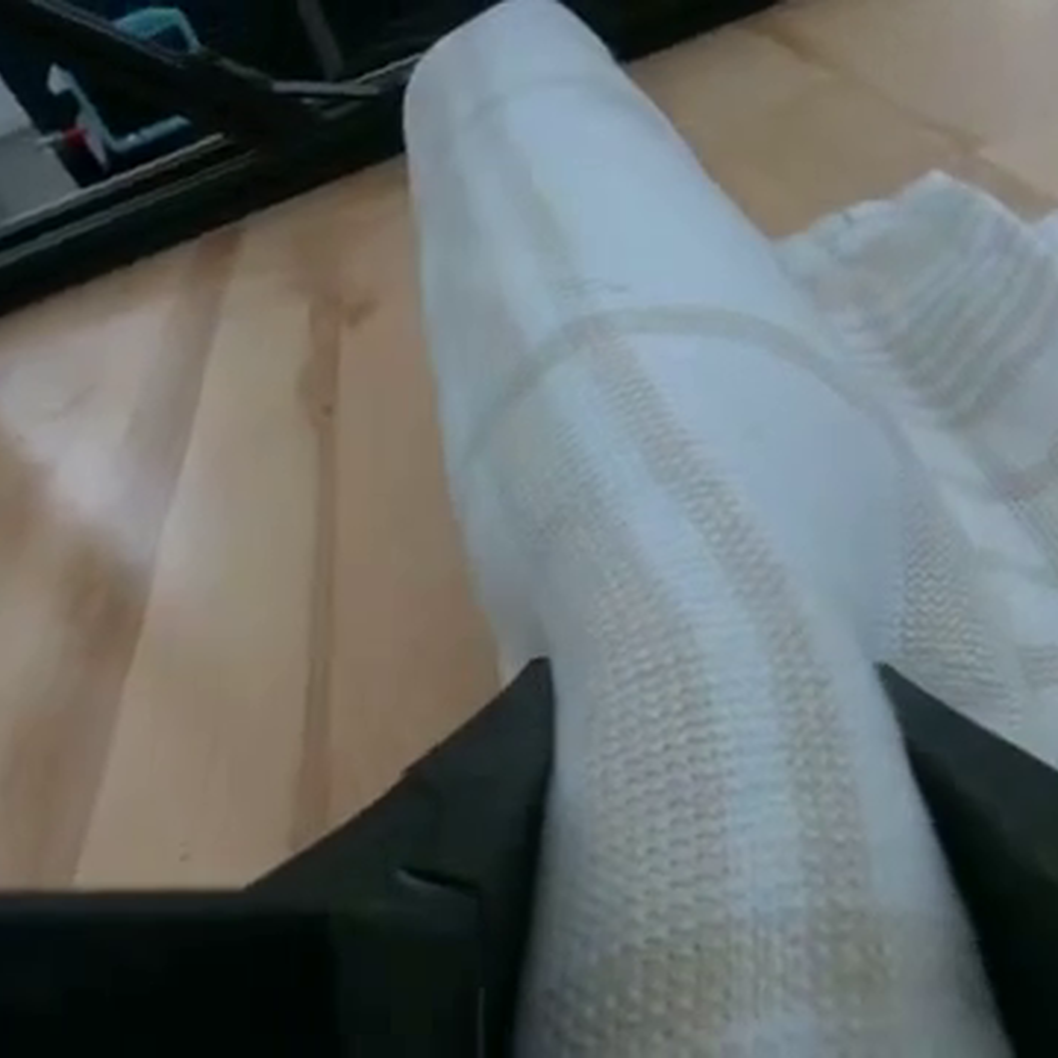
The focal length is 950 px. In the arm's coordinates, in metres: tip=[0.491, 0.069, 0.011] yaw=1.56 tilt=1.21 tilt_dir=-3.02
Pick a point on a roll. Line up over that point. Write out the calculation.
Roll: at (656, 589)
Going straight down, the gripper lands at: (723, 695)
Error right in the picture ~ 0.000 m
Error up in the picture ~ -0.003 m
Picture right, in the arm's axes = (cos(yaw), sin(yaw)) = (cos(1.56), sin(1.56)) = (0.011, 1.000)
Picture up, in the arm's axes = (-sin(yaw), cos(yaw)) = (-1.000, 0.011)
Move = error right * picture right + error up * picture up = 0.000 * (0.011, 1.000) + (-0.003) * (-1.000, 0.011) = (0.003, 0.000) m
Goal = tip + move = (0.491, 0.069) + (0.003, 0.000) = (0.494, 0.069) m
Length of the move = sqrt(0.003**2 + 0.000**2) = 0.003 m
Lined up to begin with (within 0.02 m)? 0.003 < 0.02, so yes
